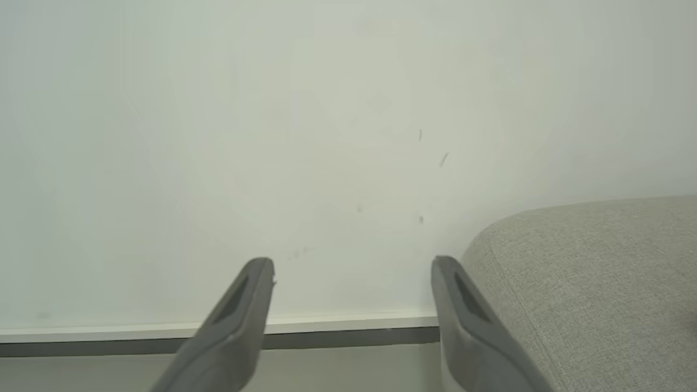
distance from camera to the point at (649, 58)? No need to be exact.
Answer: Approximately 19 inches
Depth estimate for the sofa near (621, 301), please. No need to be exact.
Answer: Approximately 10 inches
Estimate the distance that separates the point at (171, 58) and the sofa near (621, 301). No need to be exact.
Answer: Approximately 21 inches
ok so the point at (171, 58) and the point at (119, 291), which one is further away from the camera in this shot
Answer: The point at (119, 291)
